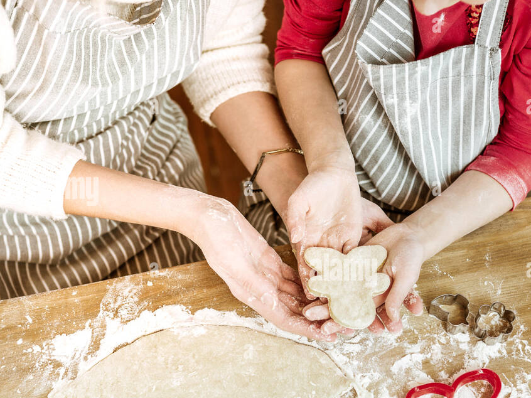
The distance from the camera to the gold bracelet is 656 millimetres.
